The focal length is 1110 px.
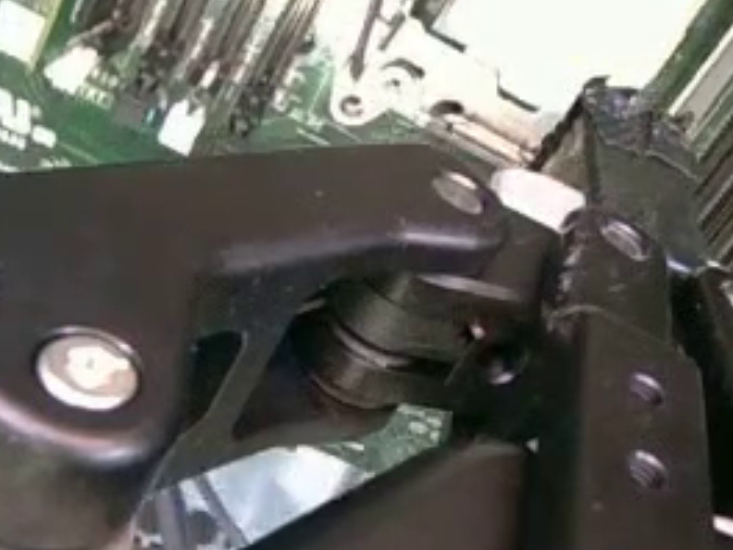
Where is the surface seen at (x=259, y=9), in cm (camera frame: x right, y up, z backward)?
(-2.1, 5.4, -22.9)

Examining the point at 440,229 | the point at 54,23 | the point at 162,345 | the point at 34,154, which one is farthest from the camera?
the point at 34,154

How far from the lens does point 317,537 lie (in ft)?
0.241

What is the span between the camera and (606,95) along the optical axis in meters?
0.161

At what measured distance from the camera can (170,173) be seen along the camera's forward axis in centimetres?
9.5

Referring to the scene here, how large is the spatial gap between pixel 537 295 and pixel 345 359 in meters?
0.021

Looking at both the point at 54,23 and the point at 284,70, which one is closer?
the point at 54,23

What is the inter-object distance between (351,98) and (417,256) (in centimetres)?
13.9

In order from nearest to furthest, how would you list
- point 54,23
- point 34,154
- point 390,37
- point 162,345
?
point 162,345
point 54,23
point 390,37
point 34,154

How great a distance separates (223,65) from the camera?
236mm

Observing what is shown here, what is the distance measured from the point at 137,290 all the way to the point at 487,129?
6.35 inches

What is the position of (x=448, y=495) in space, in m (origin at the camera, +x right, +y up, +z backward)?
(0.006, -0.016, -0.080)

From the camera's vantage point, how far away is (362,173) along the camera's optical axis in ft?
0.357

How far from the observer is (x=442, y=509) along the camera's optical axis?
0.258ft

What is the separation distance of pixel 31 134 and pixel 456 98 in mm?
96

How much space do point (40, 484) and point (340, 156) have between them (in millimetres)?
50

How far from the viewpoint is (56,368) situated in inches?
2.83

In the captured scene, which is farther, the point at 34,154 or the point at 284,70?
the point at 34,154

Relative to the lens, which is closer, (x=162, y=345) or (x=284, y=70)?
(x=162, y=345)

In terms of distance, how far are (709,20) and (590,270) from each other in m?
0.122

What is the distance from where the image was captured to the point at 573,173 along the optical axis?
148 millimetres

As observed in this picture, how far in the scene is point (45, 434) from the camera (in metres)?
0.068

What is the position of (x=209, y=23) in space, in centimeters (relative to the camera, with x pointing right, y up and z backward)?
(-3.2, 5.2, -23.2)
